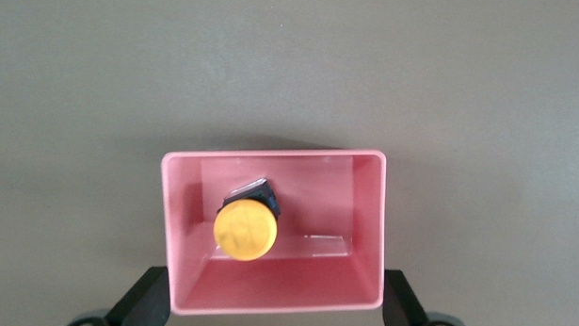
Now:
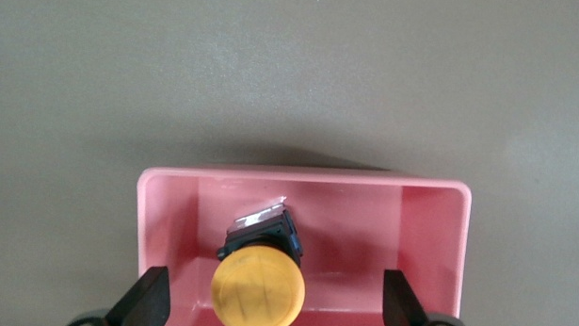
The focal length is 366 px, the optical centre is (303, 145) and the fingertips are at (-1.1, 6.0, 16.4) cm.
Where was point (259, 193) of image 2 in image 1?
[247, 171]
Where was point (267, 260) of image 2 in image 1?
[250, 208]
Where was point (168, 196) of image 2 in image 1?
[182, 173]
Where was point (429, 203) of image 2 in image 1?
[364, 169]
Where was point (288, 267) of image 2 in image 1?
[264, 211]
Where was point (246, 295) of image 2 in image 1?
[237, 231]
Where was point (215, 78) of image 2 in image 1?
[209, 88]
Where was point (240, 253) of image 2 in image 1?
[232, 204]
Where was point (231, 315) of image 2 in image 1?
[228, 245]
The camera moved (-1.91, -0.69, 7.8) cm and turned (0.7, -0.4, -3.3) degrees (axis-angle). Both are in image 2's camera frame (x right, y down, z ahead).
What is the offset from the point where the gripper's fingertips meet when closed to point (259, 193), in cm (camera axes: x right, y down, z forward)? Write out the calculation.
In image 1: (247, 171)
Lens distortion: small
With the camera's turn undone = (247, 171) rotated by (-0.7, 0.4, 3.3) degrees = (248, 172)
Shift in y = 172 - 193 = -21 px
Pixels from centre = 172 - 145 = 27 px
Depth = (focal length * move down - pixels from centre * move ahead) / shift = (366 * (-0.69) - 27 * 7.8) / (-21) = (-252.54 - 210.6) / (-21) = -463.14 / (-21) = 22.1 cm
Right of the camera = (x - centre x) * depth / focal length = (259 - 303) * 22.1 / 366 = -2.7 cm
Down from the camera = (y - centre y) * depth / focal length = (193 - 145) * 22.1 / 366 = 2.9 cm
From the fingertips = (right, down, depth) - fingertips = (-2.7, 2.9, 22.1) - (-1.1, 6.0, 16.4) = (-1.6, -3.1, 5.7) cm
Between the fingers? no
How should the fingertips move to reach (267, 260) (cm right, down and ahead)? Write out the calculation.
In image 1: (250, 208)
Lens distortion: small
With the camera's turn undone = (250, 208) rotated by (-0.7, 0.4, 3.3) degrees = (249, 209)
Shift in y = 209 - 260 = -51 px
Pixels from centre = 209 - 145 = 64 px
Depth = (focal length * move down - pixels from centre * move ahead) / shift = (366 * (-0.69) - 64 * 7.8) / (-51) = (-252.54 - 499.2) / (-51) = -751.74 / (-51) = 14.7 cm
Right of the camera = (x - centre x) * depth / focal length = (267 - 303) * 14.7 / 366 = -1.4 cm
Down from the camera = (y - centre y) * depth / focal length = (260 - 145) * 14.7 / 366 = 4.6 cm
From the fingertips = (right, down, depth) - fingertips = (-1.4, 4.6, 14.7) - (-1.1, 6.0, 16.4) = (-0.3, -1.4, -1.7) cm
Between the fingers? maybe
